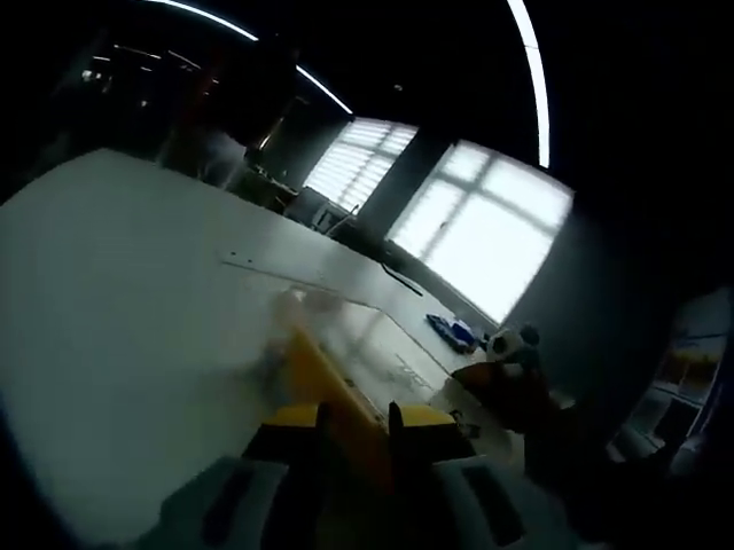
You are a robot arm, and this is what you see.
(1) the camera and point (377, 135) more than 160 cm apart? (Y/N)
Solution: Y
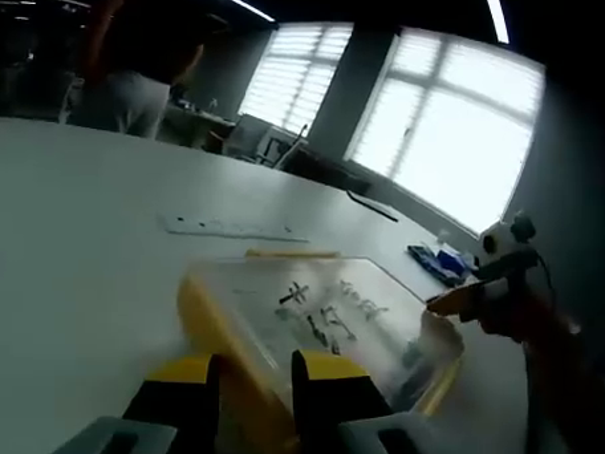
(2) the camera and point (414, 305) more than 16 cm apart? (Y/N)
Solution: Y
